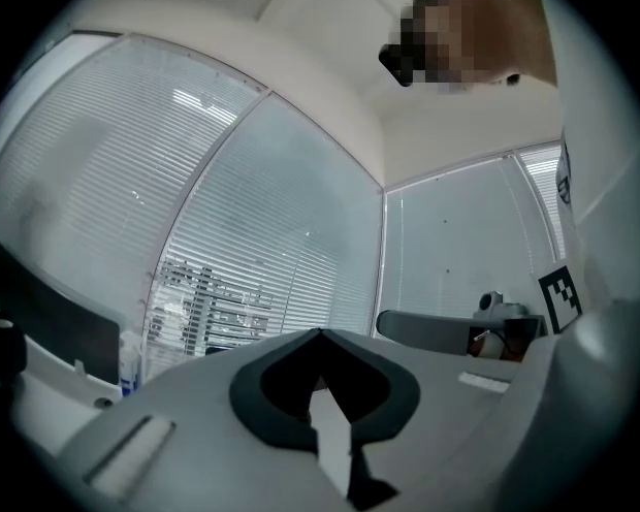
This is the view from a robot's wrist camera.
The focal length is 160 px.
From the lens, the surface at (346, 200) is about 966 millimeters away.
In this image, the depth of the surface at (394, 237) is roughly 1154 millimeters.
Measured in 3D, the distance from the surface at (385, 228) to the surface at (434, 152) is 860 millimeters.
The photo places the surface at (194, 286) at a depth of 441 millimeters.
